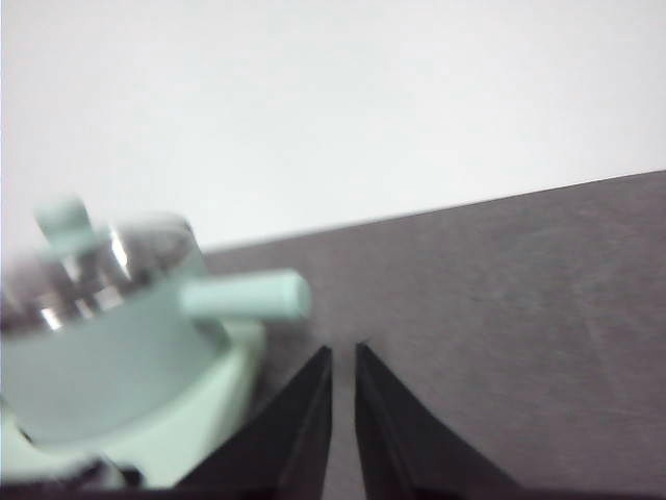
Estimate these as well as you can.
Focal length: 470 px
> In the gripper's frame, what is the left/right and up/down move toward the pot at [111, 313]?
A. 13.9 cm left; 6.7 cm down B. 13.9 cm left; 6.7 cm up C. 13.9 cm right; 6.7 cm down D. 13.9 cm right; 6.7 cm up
A.
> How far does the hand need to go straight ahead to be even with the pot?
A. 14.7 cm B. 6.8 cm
A.
